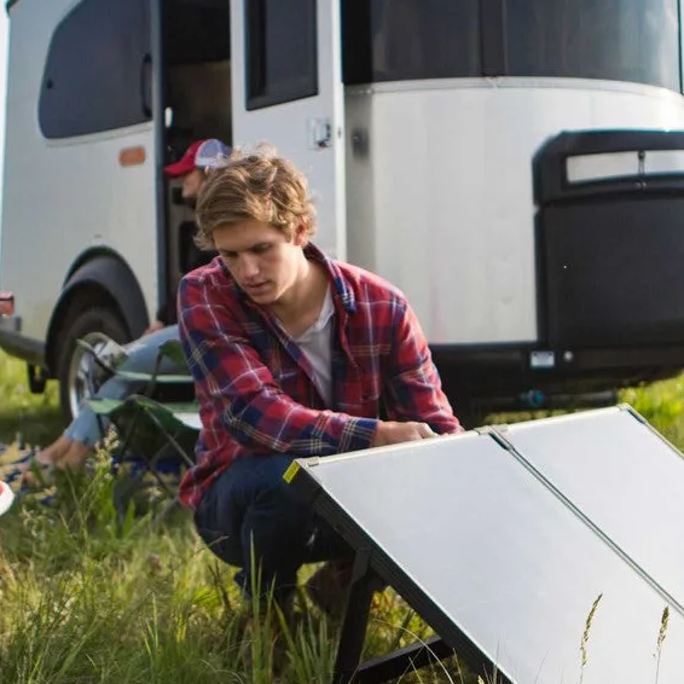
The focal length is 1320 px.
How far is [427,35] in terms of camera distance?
204 inches

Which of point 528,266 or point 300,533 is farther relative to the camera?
point 528,266

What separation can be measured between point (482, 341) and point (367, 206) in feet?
2.28

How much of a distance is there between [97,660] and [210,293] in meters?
0.87

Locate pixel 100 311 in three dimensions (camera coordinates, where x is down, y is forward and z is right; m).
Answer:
(-0.16, 6.66, -1.22)

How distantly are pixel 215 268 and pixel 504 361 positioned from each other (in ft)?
6.94

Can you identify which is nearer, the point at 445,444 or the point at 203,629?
the point at 445,444

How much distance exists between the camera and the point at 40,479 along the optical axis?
5138 mm

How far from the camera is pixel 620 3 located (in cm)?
541

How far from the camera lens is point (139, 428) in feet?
15.4

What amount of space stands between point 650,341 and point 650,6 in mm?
1490

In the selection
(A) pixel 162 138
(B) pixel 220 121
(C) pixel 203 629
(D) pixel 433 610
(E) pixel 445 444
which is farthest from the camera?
(B) pixel 220 121

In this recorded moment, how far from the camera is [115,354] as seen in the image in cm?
552

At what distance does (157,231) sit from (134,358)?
1.11 m

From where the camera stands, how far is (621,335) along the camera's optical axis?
5.04m

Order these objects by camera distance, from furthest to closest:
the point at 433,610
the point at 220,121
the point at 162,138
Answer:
the point at 220,121 > the point at 162,138 > the point at 433,610

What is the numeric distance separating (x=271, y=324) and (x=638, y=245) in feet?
7.54

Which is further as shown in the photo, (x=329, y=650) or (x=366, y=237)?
(x=366, y=237)

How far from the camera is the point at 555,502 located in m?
2.75

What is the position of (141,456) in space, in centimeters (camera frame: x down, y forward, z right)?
(41, 476, -72)

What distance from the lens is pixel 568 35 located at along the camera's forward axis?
5275mm

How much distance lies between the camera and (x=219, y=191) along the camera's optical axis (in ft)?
9.83

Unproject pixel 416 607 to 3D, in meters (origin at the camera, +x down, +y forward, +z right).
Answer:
(0.46, 2.26, 0.13)
